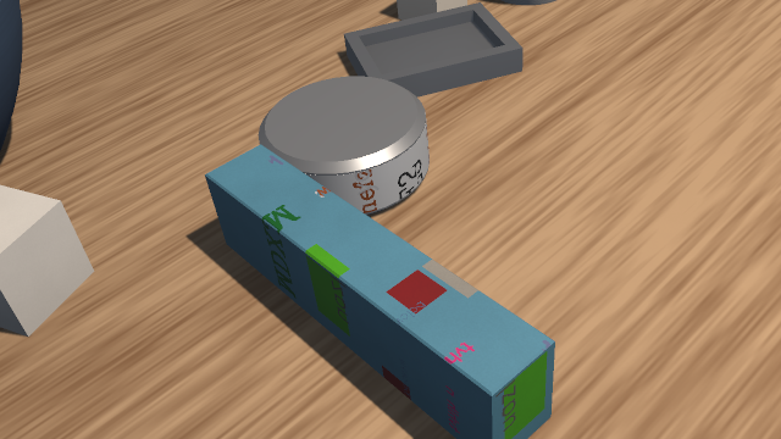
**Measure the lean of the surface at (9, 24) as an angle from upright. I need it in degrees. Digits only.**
10

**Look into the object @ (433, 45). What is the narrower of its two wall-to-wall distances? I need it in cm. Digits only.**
5

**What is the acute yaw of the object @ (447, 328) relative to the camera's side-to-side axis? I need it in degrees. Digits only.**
48

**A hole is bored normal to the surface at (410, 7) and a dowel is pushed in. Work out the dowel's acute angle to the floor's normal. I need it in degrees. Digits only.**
90

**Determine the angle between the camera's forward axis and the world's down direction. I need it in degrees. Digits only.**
50

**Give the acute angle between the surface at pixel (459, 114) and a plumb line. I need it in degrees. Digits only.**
90

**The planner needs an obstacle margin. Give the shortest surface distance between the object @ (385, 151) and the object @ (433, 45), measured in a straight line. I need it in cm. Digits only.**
2

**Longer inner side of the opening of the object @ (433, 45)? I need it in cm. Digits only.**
8

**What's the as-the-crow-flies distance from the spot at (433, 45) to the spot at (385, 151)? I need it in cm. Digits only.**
15

